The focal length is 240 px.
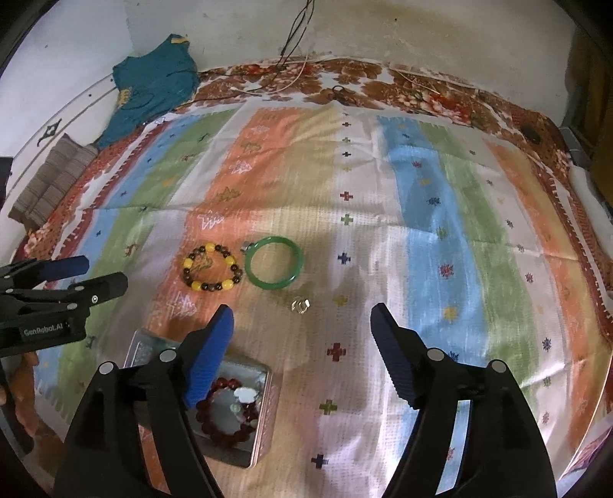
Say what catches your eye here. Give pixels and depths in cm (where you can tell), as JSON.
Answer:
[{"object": "small square metal tin", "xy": [264, 414], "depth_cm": 14.4}, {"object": "dark red bead bracelet", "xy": [226, 414]}, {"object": "teal shirt", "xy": [153, 88], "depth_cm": 59.8}]

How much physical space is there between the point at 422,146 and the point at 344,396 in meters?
0.488

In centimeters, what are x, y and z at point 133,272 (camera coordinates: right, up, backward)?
(-25.3, -3.2, -27.7)

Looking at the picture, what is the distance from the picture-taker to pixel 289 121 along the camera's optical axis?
48.8cm

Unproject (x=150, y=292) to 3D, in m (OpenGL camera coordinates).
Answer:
(-0.206, -0.056, -0.259)

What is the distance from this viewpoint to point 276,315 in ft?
0.835

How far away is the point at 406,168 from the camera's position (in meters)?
0.387

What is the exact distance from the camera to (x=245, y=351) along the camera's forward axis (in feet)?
0.761

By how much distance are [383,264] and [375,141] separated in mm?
295

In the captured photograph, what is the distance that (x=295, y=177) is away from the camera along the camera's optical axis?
373 millimetres

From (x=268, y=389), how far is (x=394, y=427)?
0.134 meters

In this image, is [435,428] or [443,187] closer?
[435,428]

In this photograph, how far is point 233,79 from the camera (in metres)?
0.673

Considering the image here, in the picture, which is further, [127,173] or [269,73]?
[269,73]

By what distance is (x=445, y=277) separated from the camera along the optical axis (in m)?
0.265

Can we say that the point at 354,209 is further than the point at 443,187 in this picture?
No

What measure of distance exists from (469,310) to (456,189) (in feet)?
0.775

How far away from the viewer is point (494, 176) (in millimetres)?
393
